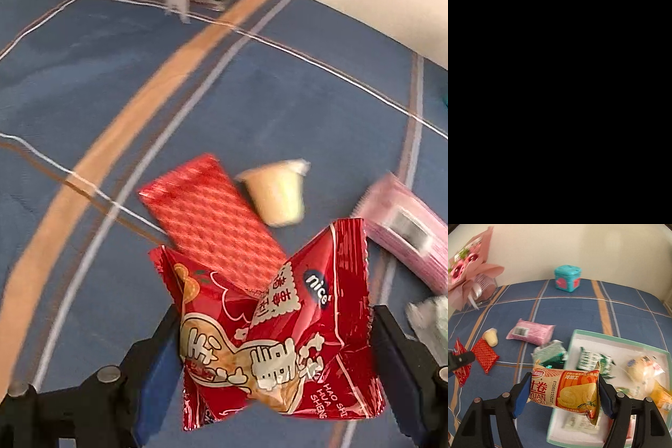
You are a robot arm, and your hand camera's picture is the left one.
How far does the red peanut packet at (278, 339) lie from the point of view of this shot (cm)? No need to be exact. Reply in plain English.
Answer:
Relative to the camera, the red peanut packet at (278, 339) sits at a depth of 9cm.
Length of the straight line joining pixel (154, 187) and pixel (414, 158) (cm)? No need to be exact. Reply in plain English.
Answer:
Between pixel (154, 187) and pixel (414, 158), the distance is 23cm.
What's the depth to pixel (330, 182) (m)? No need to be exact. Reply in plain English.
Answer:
Pixel (330, 182) lies at roughly 0.24m from the camera.
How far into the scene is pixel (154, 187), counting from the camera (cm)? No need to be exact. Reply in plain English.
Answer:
The camera sees pixel (154, 187) at a depth of 22cm.
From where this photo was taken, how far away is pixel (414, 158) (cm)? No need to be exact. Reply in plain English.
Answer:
The estimated depth of pixel (414, 158) from the camera is 27cm.
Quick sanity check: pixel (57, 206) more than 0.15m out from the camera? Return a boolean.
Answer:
true
